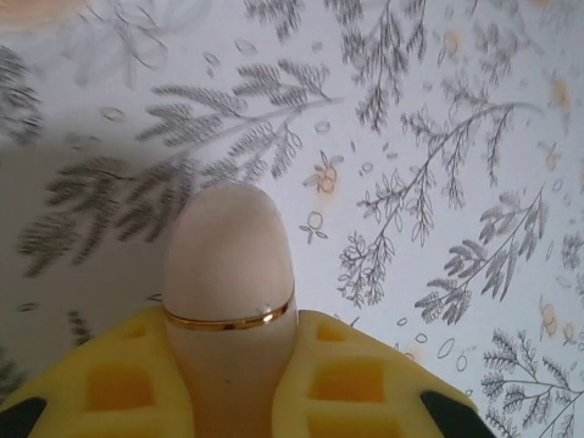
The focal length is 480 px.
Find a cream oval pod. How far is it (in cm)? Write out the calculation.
Location: (228, 294)
Edges: (167, 327), (297, 314)
Span in the image = √((297 - 167)² + (327 - 314)²) = 131 px
True span ≈ 2.0 cm
Distance from the camera = focal length × true span / span in the image = 480 × 2.0 / 131 = 7.3 cm
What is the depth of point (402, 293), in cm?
16.8
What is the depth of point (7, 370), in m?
0.101
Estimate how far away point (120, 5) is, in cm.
12.4
